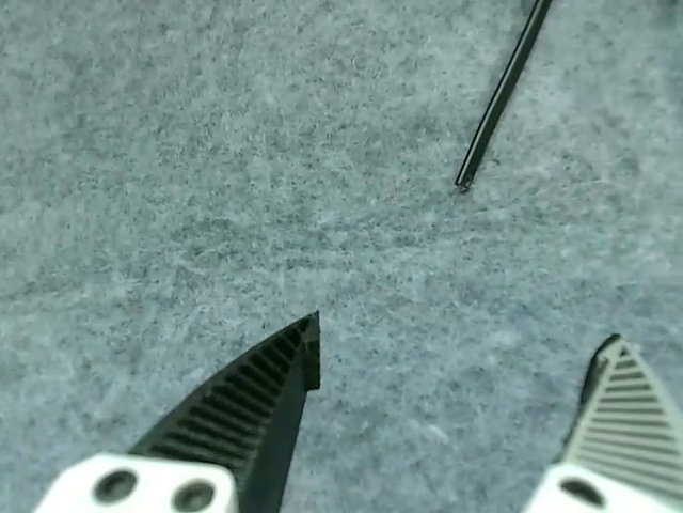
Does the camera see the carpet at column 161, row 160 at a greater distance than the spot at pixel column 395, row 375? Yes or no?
Yes
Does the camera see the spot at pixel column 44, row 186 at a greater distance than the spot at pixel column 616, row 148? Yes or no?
Yes
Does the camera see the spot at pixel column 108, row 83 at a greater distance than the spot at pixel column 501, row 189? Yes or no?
Yes
